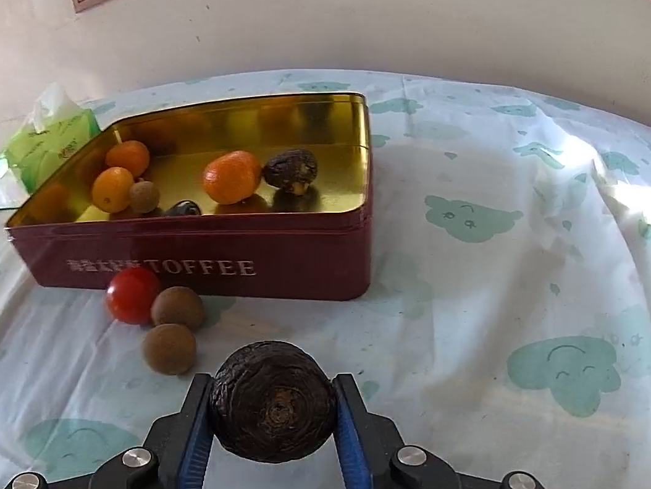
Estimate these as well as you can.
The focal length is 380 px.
### If the two vertical halves of the frame changed places, would the red fruit at [132, 290] be found to the right of the centre line?
1: no
2: yes
2

### Tracing a straight line with your finger from the red fruit at [132, 290] toward the small dark fruit at [273, 404], do you move left or right?
1: right
2: left
1

### Of the statements the red fruit at [132, 290] is nearer or the small dark fruit at [273, 404] is nearer, regarding closeness to the lens, which one holds?
1: the small dark fruit is nearer
2: the red fruit is nearer
1

### Suppose both were swapped for identical balls at the same spots. Which ball would appear larger, the small dark fruit at [273, 404] or the red fruit at [132, 290]?
1: the red fruit
2: the small dark fruit
2

